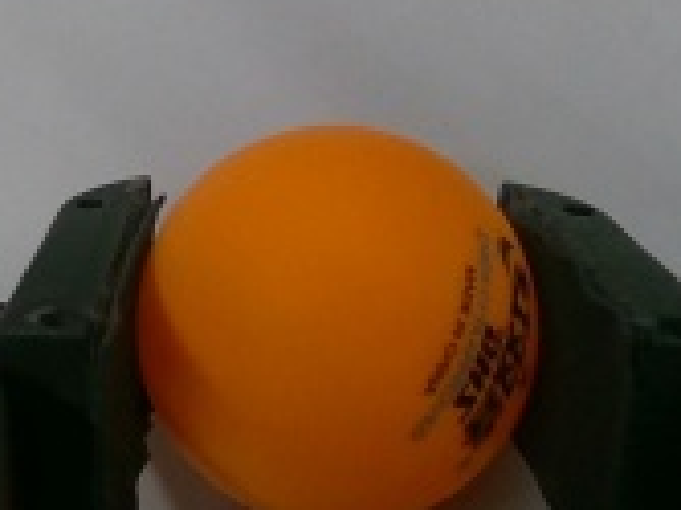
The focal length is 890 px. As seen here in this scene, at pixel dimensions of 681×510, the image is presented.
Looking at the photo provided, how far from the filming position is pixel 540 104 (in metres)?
0.128

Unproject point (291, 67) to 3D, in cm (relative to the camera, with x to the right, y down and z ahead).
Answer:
(-0.7, -2.8, 12.9)

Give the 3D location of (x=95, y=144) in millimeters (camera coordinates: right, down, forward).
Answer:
(-35, -16, 122)

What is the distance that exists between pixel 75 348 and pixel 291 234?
0.018 meters

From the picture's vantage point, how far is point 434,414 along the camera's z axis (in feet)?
0.211

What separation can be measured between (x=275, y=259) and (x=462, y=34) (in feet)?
0.252

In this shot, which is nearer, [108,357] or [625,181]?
[108,357]

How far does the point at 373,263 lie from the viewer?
6.6 cm

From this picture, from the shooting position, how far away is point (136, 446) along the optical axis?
0.080 metres

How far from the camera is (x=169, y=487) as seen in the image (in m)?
0.104

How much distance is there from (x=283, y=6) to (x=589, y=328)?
0.255 feet

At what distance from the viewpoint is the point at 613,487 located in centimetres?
7.3

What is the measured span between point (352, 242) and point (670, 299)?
2.7 centimetres

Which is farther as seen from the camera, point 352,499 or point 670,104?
point 670,104

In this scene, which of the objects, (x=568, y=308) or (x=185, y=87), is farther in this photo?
(x=185, y=87)

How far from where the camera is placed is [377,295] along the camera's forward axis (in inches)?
2.54

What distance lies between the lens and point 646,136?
127 millimetres

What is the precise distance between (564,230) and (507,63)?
0.053m

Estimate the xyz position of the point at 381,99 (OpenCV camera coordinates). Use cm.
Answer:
(0.6, -2.2, 12.7)

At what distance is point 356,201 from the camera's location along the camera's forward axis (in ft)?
0.227
